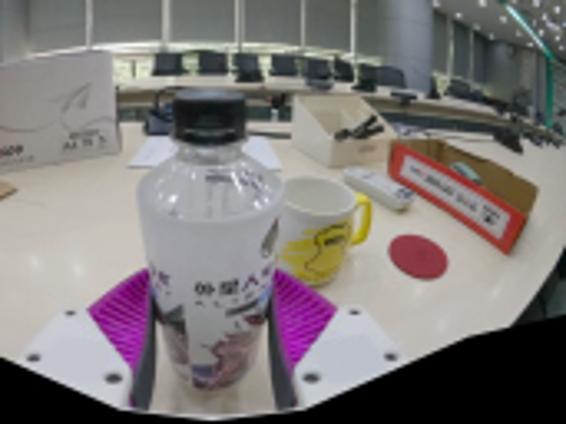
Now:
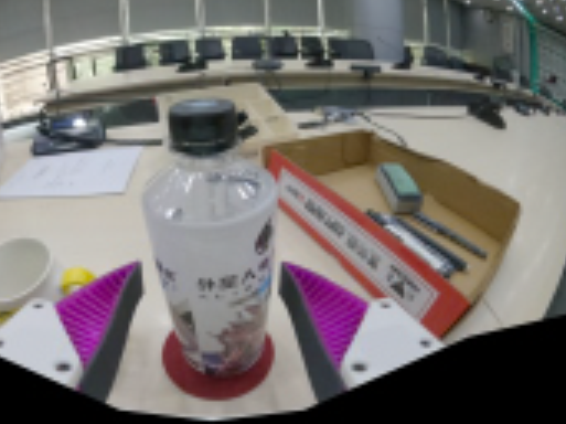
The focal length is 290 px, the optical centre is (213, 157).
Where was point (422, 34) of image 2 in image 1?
[447, 67]
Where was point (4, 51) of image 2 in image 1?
[42, 42]
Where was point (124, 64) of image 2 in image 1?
[161, 70]
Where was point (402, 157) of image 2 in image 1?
[465, 159]
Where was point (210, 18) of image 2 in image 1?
[248, 34]
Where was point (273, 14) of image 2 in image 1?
[308, 36]
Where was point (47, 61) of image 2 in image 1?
hidden
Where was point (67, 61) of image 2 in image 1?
hidden
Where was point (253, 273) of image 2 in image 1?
moved
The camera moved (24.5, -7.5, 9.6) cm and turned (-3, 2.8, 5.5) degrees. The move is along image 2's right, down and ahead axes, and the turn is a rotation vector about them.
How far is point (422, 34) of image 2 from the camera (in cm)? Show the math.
In image 1: (447, 67)
Lens distortion: too large to triangulate
Depth ≈ 575.7 cm
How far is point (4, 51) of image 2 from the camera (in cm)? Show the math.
In image 1: (42, 42)
Lens distortion: too large to triangulate
Depth ≈ 392.4 cm
